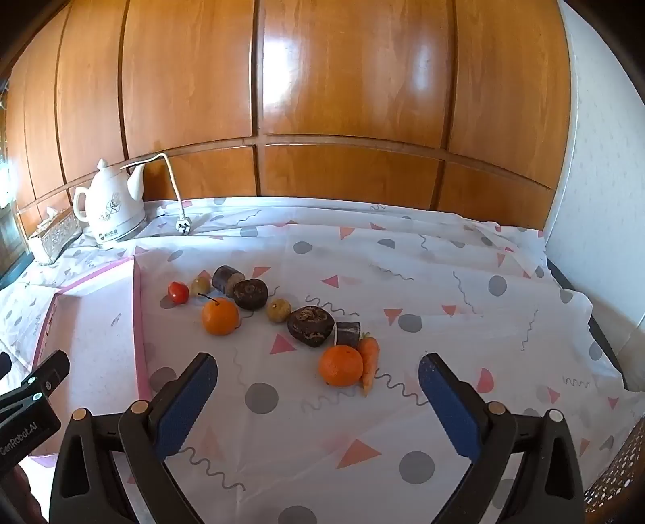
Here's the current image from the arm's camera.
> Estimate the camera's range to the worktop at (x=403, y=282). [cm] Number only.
33.2
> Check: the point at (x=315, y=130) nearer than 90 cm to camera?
yes
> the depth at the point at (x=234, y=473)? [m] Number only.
0.136
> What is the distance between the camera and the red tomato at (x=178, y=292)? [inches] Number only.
10.6
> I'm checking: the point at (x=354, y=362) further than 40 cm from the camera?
no
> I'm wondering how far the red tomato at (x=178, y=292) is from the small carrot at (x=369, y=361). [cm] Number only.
23.2
